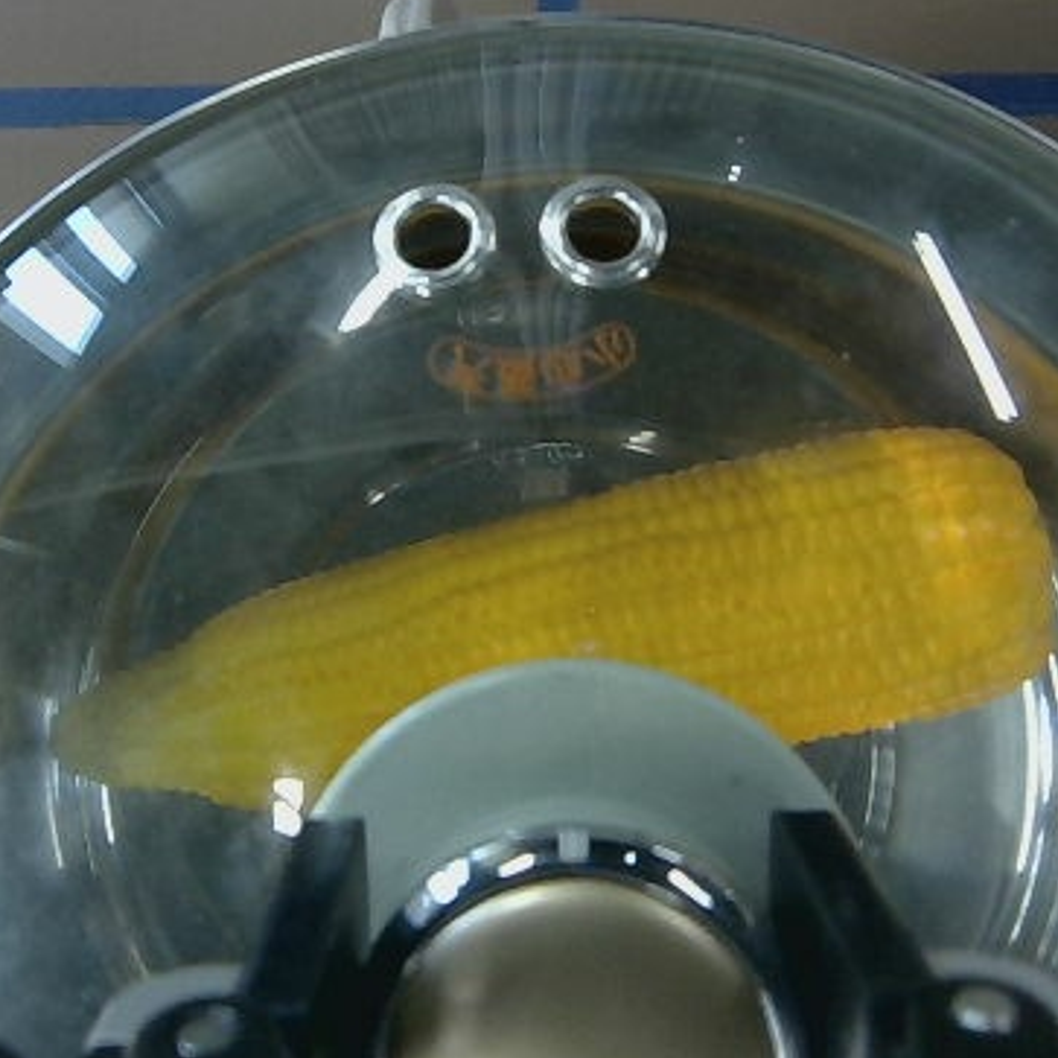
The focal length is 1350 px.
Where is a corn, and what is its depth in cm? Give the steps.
Position in the image: (852, 581)
Endpoints: (58, 741), (1046, 544)
Apparent span = √((1046 − 58)² + (741 − 544)²) = 1007 px
Actual span ≈ 17.3 cm
Distance from the camera = focal length × actual span / apparent span = 1350 × 17.3 / 1007 = 23.2 cm
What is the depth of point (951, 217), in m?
0.203
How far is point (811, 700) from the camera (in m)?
0.225
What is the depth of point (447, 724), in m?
0.153
